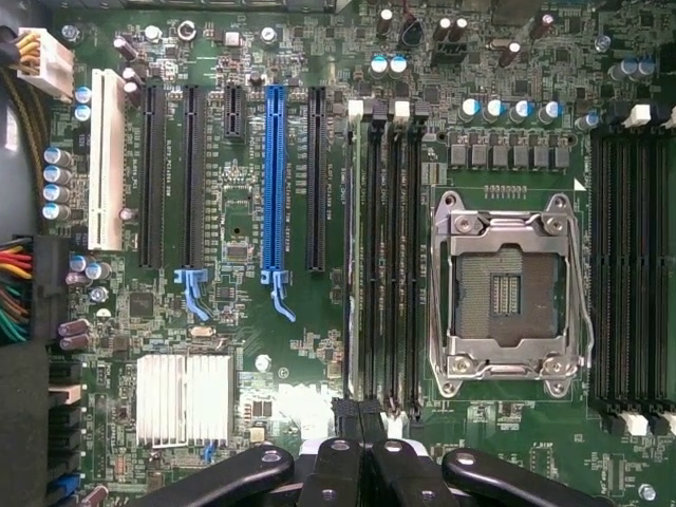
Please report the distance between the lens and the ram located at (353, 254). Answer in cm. 20.7 cm
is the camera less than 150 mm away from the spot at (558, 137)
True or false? false
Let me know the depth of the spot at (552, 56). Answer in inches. 8.4 in
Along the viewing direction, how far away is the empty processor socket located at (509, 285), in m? 0.210 m
